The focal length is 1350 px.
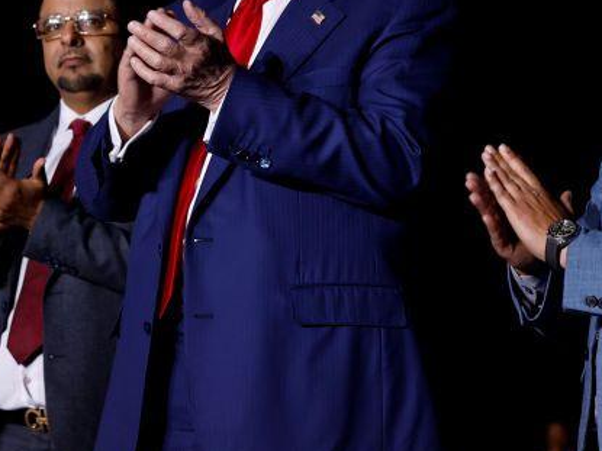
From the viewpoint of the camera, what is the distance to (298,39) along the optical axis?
6.70 ft

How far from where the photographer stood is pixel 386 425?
1.92m

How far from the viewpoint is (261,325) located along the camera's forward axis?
192 centimetres

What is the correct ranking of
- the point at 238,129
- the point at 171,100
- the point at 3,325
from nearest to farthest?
the point at 238,129 → the point at 171,100 → the point at 3,325

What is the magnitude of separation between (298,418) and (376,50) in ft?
1.84

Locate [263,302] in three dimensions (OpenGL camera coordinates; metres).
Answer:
(-0.05, -0.11, -1.93)

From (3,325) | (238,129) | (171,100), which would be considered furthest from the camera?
(3,325)

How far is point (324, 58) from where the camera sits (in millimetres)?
2023

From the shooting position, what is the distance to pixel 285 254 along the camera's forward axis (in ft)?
6.37

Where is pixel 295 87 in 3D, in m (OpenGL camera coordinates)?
(-0.01, 0.21, -2.01)

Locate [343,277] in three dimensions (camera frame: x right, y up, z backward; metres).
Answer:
(0.06, -0.07, -1.95)

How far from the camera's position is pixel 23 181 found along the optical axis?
2.58m

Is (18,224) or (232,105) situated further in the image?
(18,224)

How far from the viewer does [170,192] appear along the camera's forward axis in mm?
2148

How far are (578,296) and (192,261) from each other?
1.81 ft

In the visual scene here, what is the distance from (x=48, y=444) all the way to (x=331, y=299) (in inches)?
37.2

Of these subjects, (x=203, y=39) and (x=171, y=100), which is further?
(x=171, y=100)

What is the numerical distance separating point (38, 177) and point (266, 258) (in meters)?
0.92

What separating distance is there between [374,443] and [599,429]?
36 centimetres

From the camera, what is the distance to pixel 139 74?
1.91m

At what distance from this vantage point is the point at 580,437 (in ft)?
6.95

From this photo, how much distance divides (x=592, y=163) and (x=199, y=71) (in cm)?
492
